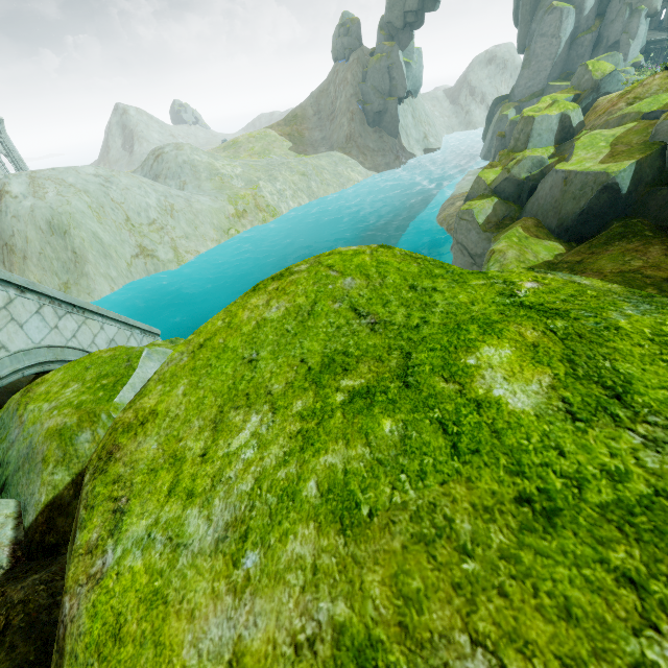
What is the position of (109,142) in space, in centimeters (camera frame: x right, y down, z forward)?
(-4773, -4064, 7088)

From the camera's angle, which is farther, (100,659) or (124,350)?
(124,350)

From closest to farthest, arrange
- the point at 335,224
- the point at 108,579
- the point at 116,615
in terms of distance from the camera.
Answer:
the point at 116,615
the point at 108,579
the point at 335,224

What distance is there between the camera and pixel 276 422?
3.93 feet

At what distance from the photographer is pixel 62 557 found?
3.14m

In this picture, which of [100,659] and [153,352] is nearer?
[100,659]

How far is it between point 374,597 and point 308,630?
0.50 feet

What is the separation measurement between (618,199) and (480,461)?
1727cm

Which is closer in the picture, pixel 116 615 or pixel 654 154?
pixel 116 615

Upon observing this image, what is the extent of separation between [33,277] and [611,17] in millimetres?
61738

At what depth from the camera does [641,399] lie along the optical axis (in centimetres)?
79

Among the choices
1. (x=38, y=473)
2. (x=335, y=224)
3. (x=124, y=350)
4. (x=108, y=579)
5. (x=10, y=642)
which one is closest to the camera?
(x=108, y=579)

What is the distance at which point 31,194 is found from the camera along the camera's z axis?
24875 millimetres

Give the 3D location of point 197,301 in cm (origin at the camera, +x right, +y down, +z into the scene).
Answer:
(-1158, -279, 2839)

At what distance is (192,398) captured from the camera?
1549mm

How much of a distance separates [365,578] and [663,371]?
86cm

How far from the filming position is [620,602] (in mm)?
563

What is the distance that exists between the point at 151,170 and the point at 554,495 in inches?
1821

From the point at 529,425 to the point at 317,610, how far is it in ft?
2.09

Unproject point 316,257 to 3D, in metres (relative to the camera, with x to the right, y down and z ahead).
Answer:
(-0.12, -0.52, 2.25)

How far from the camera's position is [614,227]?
12.6 m

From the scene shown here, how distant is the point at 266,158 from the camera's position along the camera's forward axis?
4722 cm

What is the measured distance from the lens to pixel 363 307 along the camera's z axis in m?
1.60
